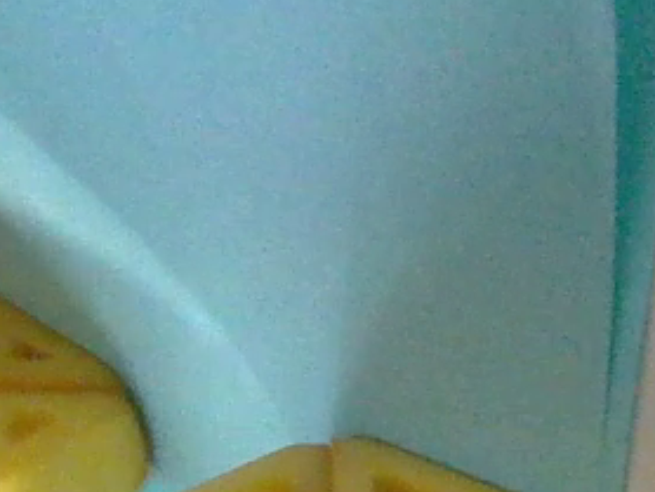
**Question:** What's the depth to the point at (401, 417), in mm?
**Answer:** The depth is 83 mm.

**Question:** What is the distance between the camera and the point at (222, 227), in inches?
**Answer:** About 3.6 in.

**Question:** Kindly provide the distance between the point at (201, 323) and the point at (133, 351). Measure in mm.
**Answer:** ~18 mm

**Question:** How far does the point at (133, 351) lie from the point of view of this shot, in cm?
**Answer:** It's roughly 11.5 cm from the lens.

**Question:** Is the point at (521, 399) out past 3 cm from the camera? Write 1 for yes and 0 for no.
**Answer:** 1

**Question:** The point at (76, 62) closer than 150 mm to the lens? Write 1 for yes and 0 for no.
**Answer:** 1

